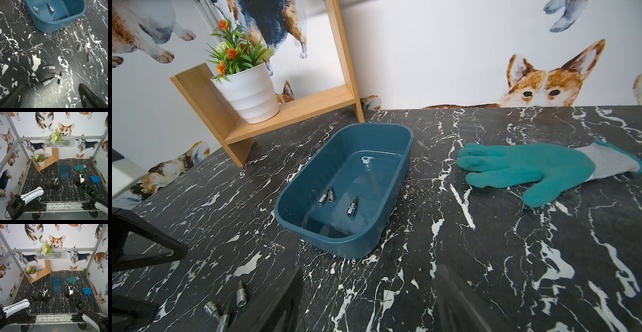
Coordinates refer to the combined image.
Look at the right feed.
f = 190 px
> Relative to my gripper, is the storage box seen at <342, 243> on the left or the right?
The storage box seen at <342, 243>? left.
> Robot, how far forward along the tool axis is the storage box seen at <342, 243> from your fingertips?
8.5 centimetres forward.
